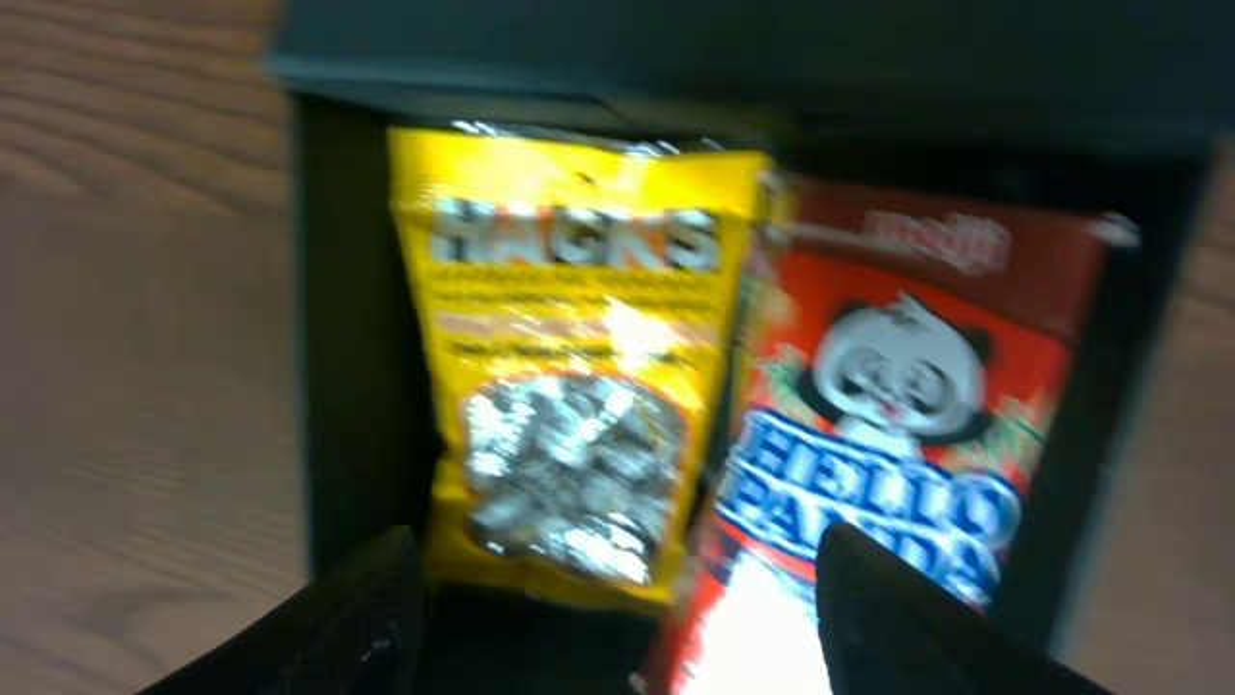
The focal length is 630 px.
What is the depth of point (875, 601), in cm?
7.5
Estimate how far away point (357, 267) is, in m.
0.18
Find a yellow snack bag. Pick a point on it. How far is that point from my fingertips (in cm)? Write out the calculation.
Where the fingertips would meet: pixel (610, 575), depth ≈ 9.5 cm
Yellow snack bag: pixel (576, 240), depth ≈ 18.7 cm
Forward = object depth - fingertip depth = 18.7 - 9.5 = 9.2 cm
Right of the fingertips ≈ -1.0 cm
Down from the fingertips ≈ -6.6 cm
Total distance = sqrt(forward^2 + right^2 + down^2) = sqrt(9.2^2 + (-1.0)^2 + (-6.6)^2) = 11.4 cm
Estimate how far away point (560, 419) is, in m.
0.20
